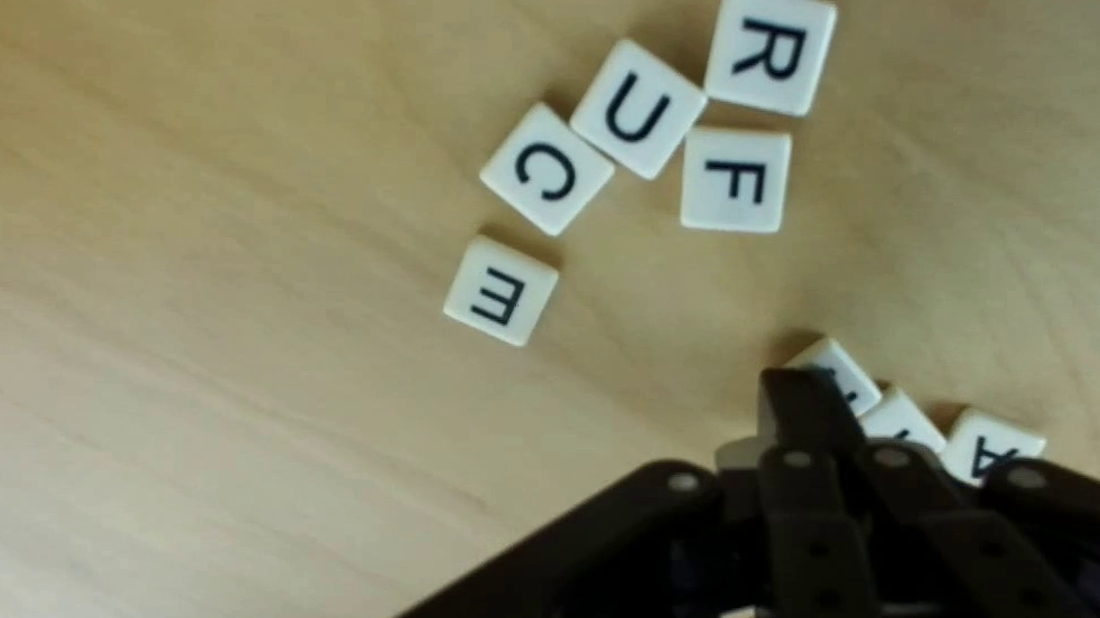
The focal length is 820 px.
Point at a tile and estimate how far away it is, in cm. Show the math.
Position in the image: (635, 114)
Opposite edges: (608, 154), (667, 65)
Size in the image = √((667 − 608)² + (154 − 65)²) = 107 px
Physical size ≈ 1.9 cm
Depth = focal length × physical size ÷ size in the image = 820 × 1.9 ÷ 107 = 14.6 cm
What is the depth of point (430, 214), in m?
0.161
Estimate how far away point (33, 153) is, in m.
0.160
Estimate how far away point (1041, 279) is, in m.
0.160
